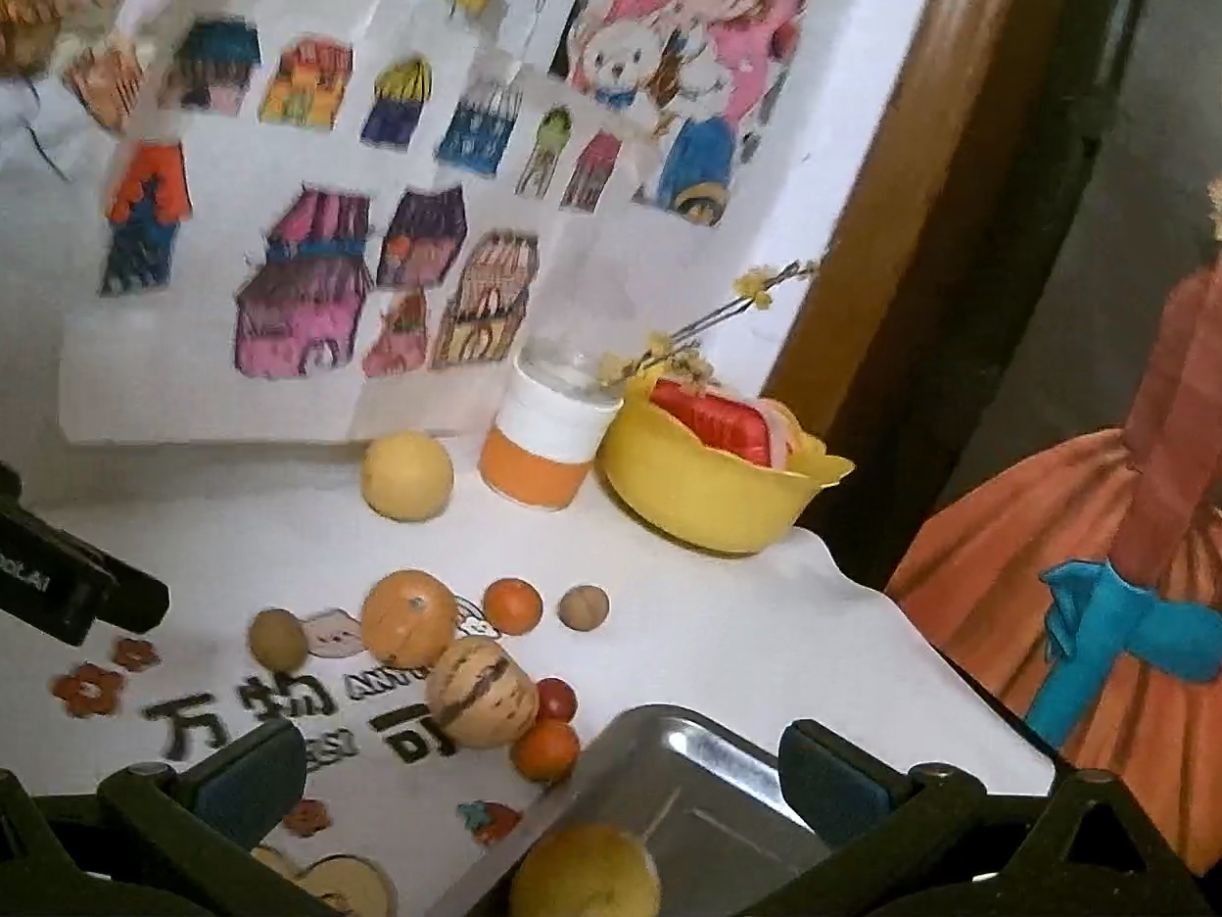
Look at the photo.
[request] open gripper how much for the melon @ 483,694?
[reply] 4.9 centimetres
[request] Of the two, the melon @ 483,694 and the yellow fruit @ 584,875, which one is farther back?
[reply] the melon
